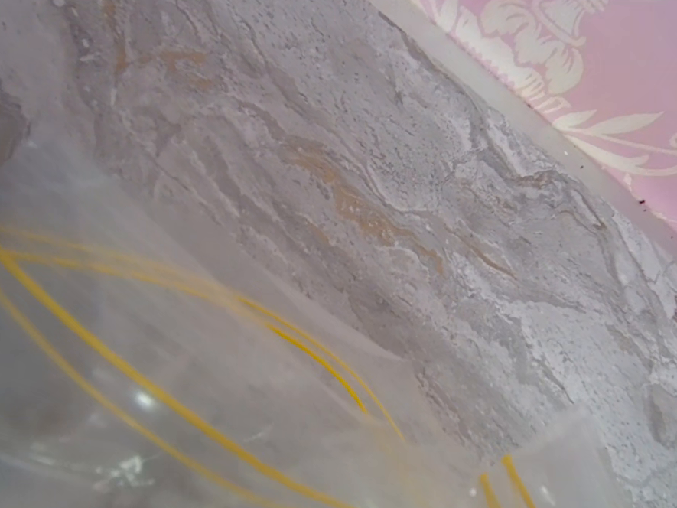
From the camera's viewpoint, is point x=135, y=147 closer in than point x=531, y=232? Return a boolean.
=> True
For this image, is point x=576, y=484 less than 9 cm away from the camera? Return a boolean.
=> False
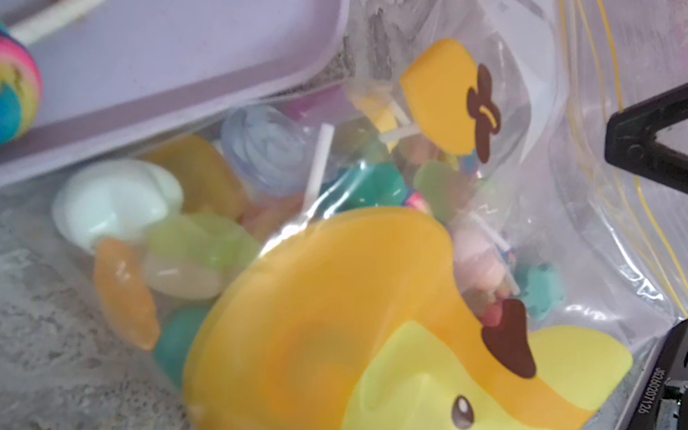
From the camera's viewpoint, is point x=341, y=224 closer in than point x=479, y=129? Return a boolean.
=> True
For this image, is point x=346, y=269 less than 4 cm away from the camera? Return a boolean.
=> False
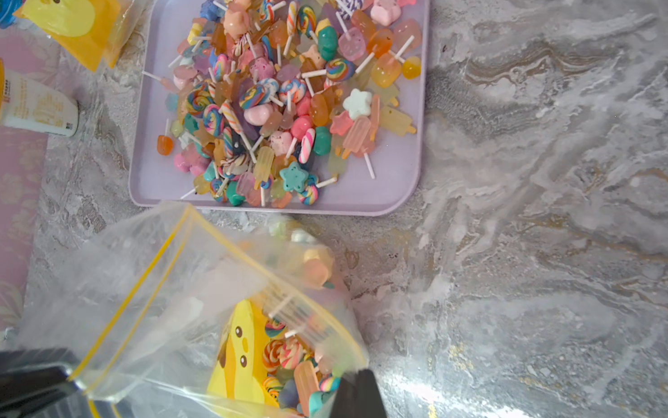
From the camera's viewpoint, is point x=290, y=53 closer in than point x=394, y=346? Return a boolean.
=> False
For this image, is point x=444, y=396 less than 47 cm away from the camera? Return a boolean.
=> True
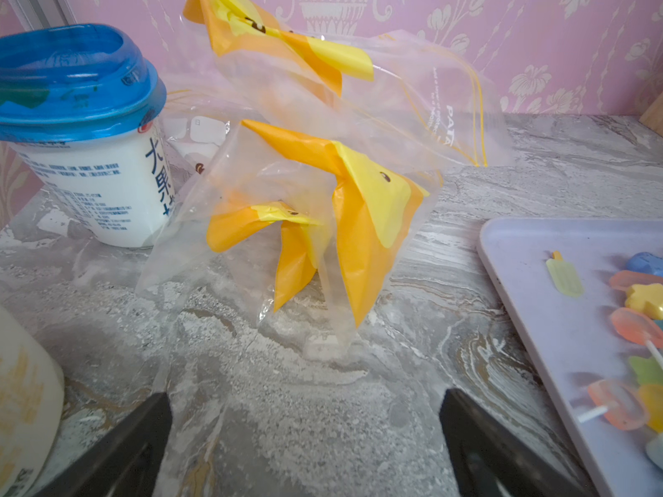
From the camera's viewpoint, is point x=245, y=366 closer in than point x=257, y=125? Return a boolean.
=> False
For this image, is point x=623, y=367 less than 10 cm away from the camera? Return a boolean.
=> False
